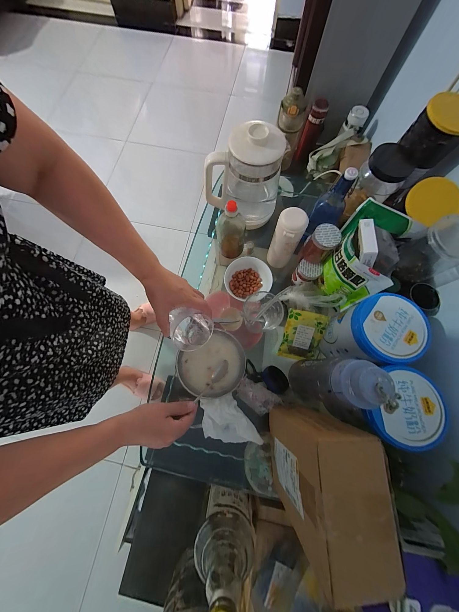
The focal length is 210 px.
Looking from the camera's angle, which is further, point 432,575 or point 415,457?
point 415,457

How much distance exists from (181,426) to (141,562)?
749mm

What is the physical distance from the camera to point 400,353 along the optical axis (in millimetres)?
373

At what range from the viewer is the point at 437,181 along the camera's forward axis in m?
0.41

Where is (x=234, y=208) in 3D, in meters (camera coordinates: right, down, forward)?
(0.012, -0.211, 0.468)

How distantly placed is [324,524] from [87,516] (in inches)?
47.20

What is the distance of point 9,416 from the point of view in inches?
17.15

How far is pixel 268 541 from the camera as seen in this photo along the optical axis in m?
0.52

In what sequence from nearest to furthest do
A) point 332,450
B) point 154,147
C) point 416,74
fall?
1. point 332,450
2. point 416,74
3. point 154,147

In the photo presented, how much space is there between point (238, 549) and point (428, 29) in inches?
57.98

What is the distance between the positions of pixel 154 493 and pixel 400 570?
2.474 ft

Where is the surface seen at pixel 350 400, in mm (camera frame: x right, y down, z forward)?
(169, 132, 300)

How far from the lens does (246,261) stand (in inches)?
22.70

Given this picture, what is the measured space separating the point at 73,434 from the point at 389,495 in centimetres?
40.9

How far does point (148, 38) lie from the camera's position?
1.75 m

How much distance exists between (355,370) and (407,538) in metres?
0.25

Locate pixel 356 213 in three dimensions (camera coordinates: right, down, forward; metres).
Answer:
(0.255, -0.185, 0.431)

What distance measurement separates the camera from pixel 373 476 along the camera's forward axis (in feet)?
0.85

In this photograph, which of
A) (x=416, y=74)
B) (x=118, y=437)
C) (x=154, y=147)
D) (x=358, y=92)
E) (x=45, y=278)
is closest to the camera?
(x=118, y=437)

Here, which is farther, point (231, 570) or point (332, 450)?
point (231, 570)

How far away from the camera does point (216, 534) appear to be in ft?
1.53

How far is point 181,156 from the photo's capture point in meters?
1.44

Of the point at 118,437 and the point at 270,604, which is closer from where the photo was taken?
the point at 118,437
